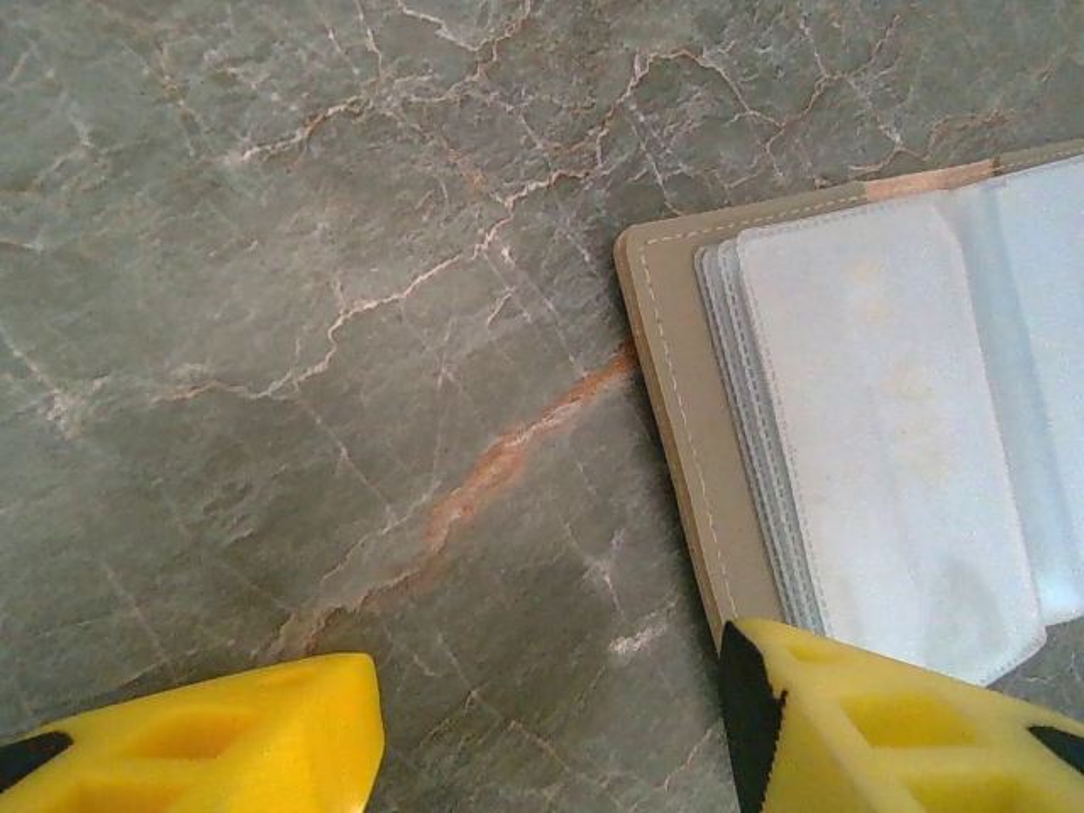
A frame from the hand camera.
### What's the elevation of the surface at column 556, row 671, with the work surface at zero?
0 mm

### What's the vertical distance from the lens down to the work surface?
98 mm

